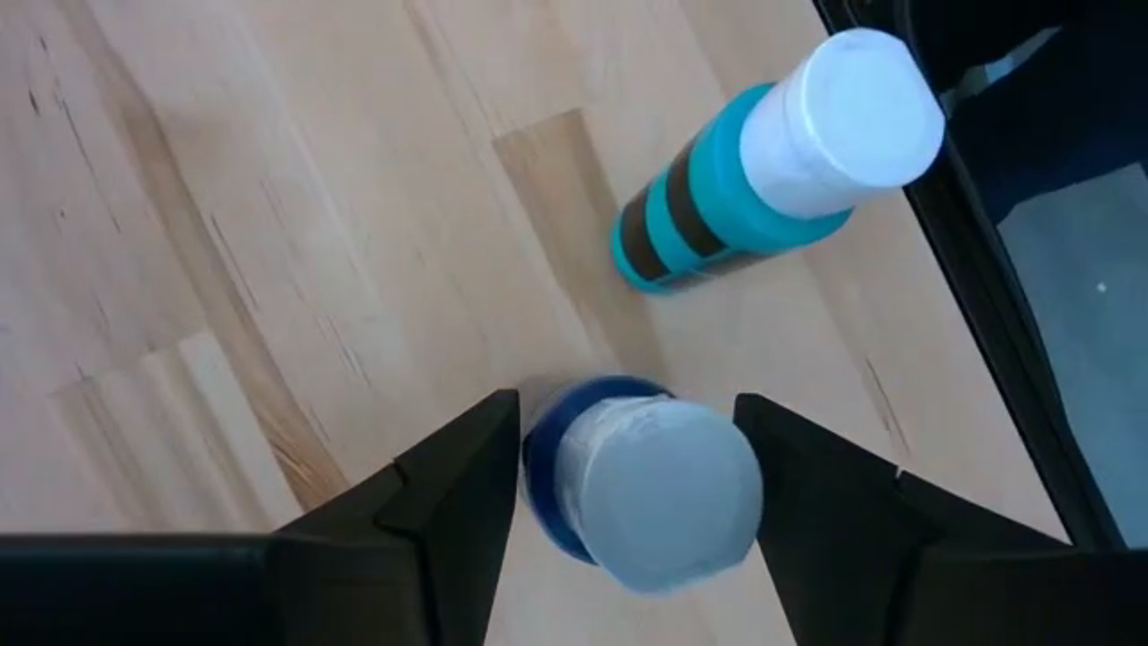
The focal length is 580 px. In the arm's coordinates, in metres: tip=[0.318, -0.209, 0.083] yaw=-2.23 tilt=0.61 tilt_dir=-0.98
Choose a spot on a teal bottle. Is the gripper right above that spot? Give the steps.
Teal bottle: pixel (752, 171)
Where the gripper would land: (631, 428)
Gap right in the image ≈ 0.019 m
Gap up in the image ≈ 0.047 m
Image right, in the arm's axes = (cos(yaw), sin(yaw)) = (cos(-2.23), sin(-2.23)) = (-0.612, -0.790)
Image up, in the arm's axes = (-sin(yaw), cos(yaw)) = (0.790, -0.612)
Move = gap right × image right + gap up × image up = 0.019 × (-0.612, -0.790) + 0.047 × (0.790, -0.612) = (0.026, -0.044) m
New position = tip + move = (0.318, -0.209) + (0.026, -0.044) = (0.344, -0.253) m
Length of the move = √(0.026² + (-0.044)²) = 0.051 m
Lined up (within 0.02 m)? 0.051 ≥ 0.02, so no
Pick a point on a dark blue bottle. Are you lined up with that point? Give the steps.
Dark blue bottle: pixel (646, 494)
Where the gripper would land: (631, 428)
Gap right in the image ≈ -0.006 m (measured parallel to the ground, though from here the point appears right of the landing spot)
Gap up in the image ≈ -0.011 m
Image right, in the arm's axes = (cos(yaw), sin(yaw)) = (cos(-2.23), sin(-2.23)) = (-0.612, -0.790)
Image up, in the arm's axes = (-sin(yaw), cos(yaw)) = (0.790, -0.612)
Move = gap right × image right + gap up × image up = -0.006 × (-0.612, -0.790) + (-0.011) × (0.790, -0.612) = (-0.005, 0.011) m
New position = tip + move = (0.318, -0.209) + (-0.005, 0.011) = (0.313, -0.198) m
Length of the move = √((-0.005)² + 0.011²) = 0.012 m
Lined up (within 0.02 m)? 0.012 < 0.02, so yes
